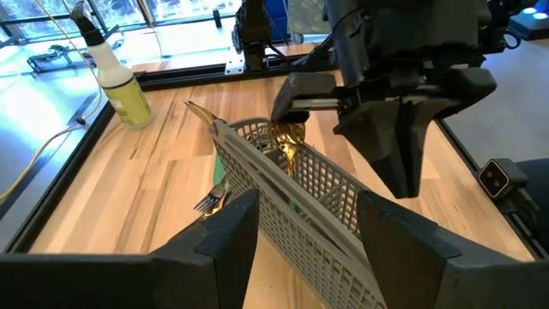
remaining gripper advance to the fork at (208,202): 306 millimetres
the fork at (208,202) left or right of hand: left
